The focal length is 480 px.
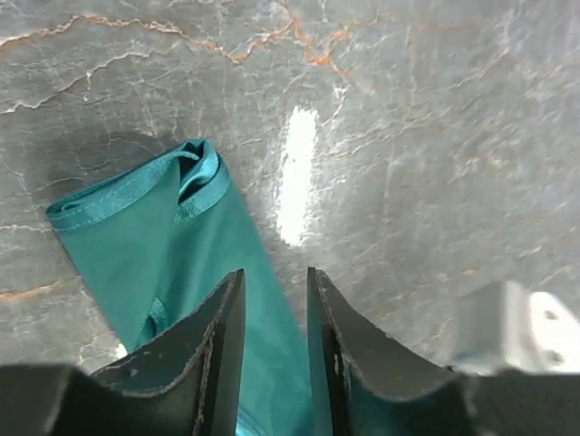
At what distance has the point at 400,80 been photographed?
0.283 metres

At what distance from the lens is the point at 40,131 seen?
18.7 cm

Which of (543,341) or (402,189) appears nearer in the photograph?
(543,341)

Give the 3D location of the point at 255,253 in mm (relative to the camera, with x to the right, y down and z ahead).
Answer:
(-17, 18, 244)

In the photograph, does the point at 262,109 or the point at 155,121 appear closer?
the point at 155,121

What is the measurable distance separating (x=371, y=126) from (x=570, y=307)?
1.136 feet

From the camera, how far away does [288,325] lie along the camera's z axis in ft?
0.896

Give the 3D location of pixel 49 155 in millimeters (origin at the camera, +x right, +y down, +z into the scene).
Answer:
(-97, -25, 191)

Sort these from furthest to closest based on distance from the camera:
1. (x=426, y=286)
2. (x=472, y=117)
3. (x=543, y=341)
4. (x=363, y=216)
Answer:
(x=426, y=286) > (x=472, y=117) > (x=363, y=216) > (x=543, y=341)

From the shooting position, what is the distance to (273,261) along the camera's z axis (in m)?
0.267

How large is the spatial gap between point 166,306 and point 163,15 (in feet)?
0.418

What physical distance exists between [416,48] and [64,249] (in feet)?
0.719

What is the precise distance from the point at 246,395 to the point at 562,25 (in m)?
0.339

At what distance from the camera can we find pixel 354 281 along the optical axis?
30.6 cm

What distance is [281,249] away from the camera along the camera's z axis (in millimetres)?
268

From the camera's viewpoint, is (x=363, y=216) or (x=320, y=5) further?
(x=363, y=216)

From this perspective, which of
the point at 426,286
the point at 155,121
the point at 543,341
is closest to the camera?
the point at 543,341

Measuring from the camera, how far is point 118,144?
20.5 centimetres

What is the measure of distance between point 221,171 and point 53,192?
6.9cm

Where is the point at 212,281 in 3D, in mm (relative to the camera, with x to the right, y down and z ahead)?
(-37, 30, 228)

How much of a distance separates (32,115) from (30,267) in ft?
0.206

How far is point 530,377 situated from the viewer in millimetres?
34

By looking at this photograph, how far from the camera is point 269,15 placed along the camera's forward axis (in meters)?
0.227
